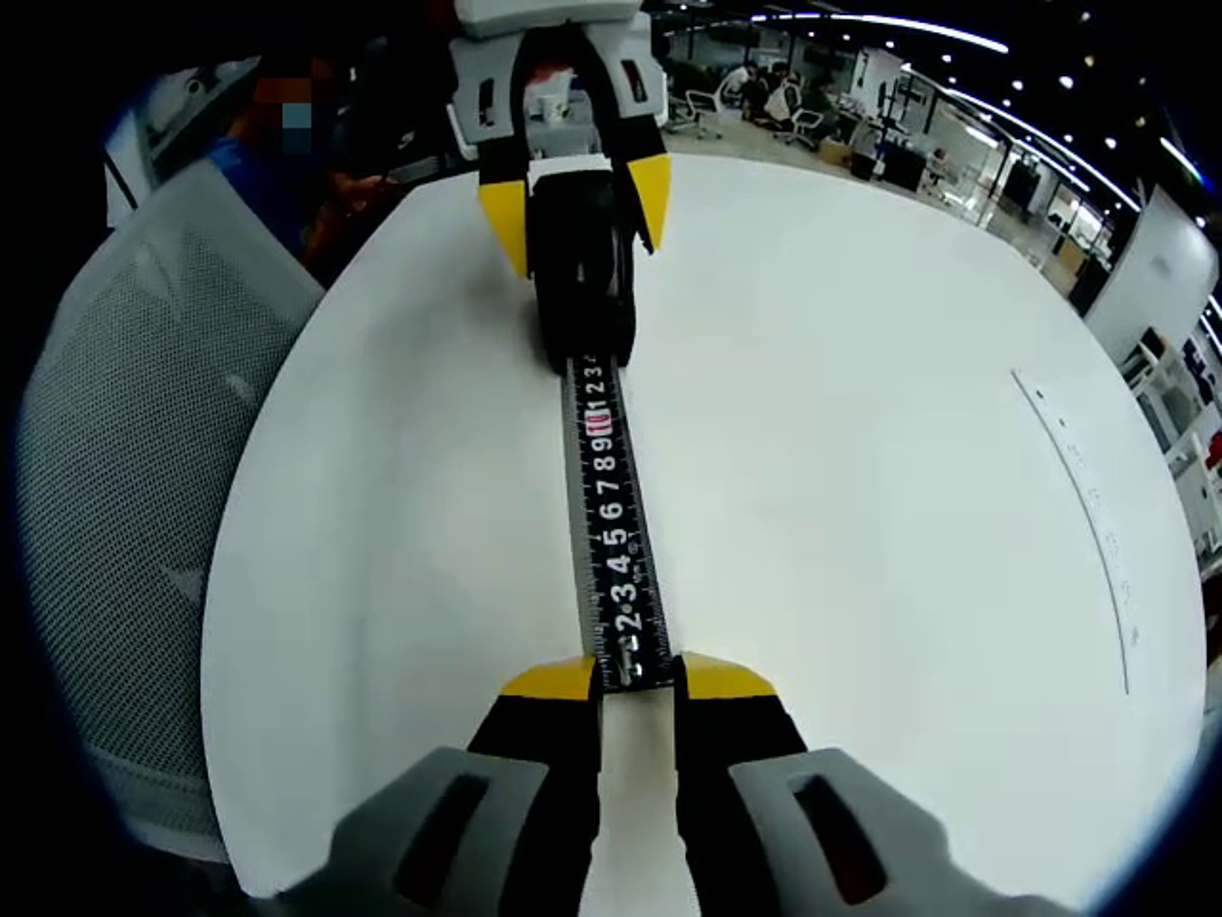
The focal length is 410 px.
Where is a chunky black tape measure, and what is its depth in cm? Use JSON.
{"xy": [625, 621], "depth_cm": 11.9}
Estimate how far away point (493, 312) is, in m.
0.22
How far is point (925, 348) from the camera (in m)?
0.22
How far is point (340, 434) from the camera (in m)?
0.17
